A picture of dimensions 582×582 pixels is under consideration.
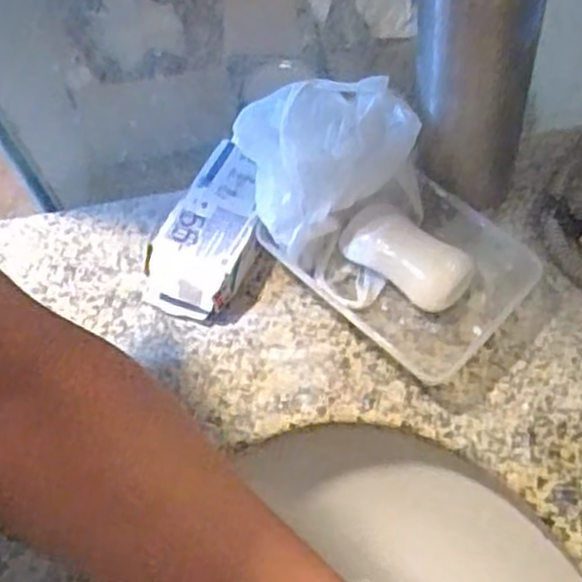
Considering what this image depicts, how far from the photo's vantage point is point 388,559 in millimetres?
545

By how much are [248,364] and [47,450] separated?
0.559 feet

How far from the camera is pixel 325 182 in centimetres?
48.7

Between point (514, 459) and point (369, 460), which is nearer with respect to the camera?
point (514, 459)

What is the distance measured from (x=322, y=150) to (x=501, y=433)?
21.0 cm

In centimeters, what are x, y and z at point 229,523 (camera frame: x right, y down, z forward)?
(-2.8, 11.0, 39.0)

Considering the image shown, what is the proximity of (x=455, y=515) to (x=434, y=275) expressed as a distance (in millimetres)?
162

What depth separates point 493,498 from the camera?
0.510 m

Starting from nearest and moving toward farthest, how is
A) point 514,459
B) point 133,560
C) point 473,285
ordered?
point 133,560, point 514,459, point 473,285

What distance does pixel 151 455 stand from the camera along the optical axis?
38.6 centimetres

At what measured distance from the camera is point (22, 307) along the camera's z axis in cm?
37.4

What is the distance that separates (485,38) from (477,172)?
128 millimetres

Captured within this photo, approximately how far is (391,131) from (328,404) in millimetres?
180

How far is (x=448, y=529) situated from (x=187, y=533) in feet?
0.709

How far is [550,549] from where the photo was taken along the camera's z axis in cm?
49.7

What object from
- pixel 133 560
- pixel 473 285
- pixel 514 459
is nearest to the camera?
pixel 133 560

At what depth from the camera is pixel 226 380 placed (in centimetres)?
51.3

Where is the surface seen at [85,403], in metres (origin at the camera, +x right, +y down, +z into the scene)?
(-0.094, 0.051, 0.378)

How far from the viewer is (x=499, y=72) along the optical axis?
422 millimetres

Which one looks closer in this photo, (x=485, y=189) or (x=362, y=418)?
(x=362, y=418)

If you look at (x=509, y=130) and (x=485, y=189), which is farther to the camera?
(x=485, y=189)

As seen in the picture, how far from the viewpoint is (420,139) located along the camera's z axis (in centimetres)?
48.3

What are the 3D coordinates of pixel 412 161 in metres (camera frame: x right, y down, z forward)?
(0.082, -0.087, 0.499)
